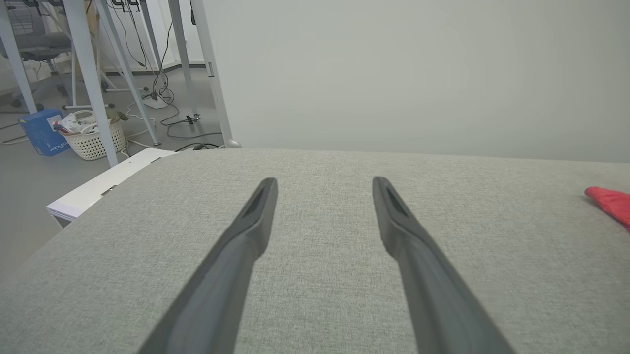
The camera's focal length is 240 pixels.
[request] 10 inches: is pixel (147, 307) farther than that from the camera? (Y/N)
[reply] N
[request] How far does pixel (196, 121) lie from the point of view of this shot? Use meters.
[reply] 1.464 meters
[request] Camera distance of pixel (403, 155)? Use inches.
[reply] 15.0 inches
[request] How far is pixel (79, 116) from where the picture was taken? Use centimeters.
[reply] 115.7 centimeters
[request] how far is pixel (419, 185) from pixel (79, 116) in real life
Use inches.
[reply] 62.7 inches
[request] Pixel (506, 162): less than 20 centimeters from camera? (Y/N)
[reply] N
